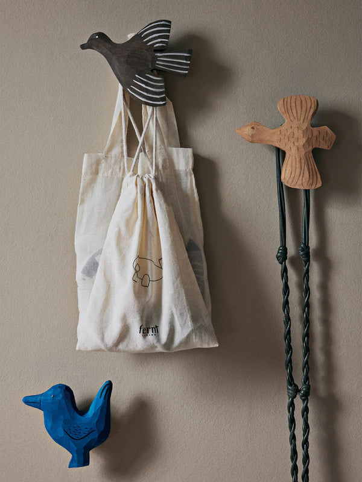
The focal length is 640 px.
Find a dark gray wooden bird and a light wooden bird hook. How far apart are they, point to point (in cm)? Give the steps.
Dark gray wooden bird: pixel (143, 61), depth ≈ 81.5 cm
Light wooden bird hook: pixel (294, 140), depth ≈ 84.1 cm
Offset in the image plane ≈ 21.8 cm
Depth offset = 84.1 − 81.5 = 2.6 cm
Straight-line distance = √(offset in the image plane² + depth offset²) = √(21.8² + 2.6²) = 22.0 cm
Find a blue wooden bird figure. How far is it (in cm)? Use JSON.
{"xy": [75, 420], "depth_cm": 79.8}
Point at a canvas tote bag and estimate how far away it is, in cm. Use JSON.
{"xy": [140, 243], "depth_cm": 78.5}
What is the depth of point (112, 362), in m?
0.847
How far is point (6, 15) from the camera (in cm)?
84.7
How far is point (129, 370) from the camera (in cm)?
84.9
